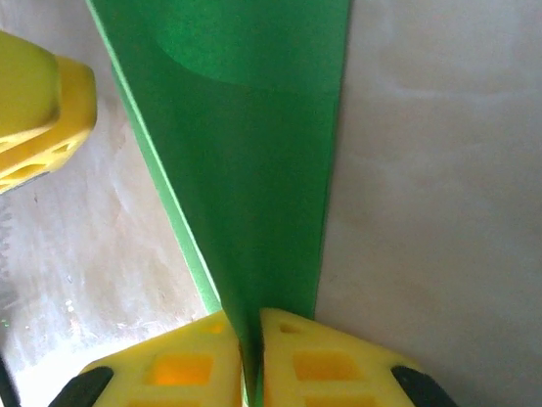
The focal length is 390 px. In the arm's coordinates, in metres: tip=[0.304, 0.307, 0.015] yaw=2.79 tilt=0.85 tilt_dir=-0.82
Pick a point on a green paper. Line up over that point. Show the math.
Green paper: at (225, 34)
Going straight down, the gripper lands at: (269, 319)
Error right in the image ~ -0.006 m
Error up in the image ~ 0.069 m
Image right, in the arm's axes = (cos(yaw), sin(yaw)) = (cos(2.79), sin(2.79)) = (-0.939, 0.344)
Image up, in the arm's axes = (-sin(yaw), cos(yaw)) = (-0.344, -0.939)
Move = error right * image right + error up * image up = -0.006 * (-0.939, 0.344) + 0.069 * (-0.344, -0.939) = (-0.018, -0.067) m
New position = tip + move = (0.304, 0.307) + (-0.018, -0.067) = (0.286, 0.240) m
Length of the move = sqrt((-0.018)**2 + (-0.067)**2) = 0.069 m
Lined up already (within 0.02 m)? 0.069 >= 0.02, so no
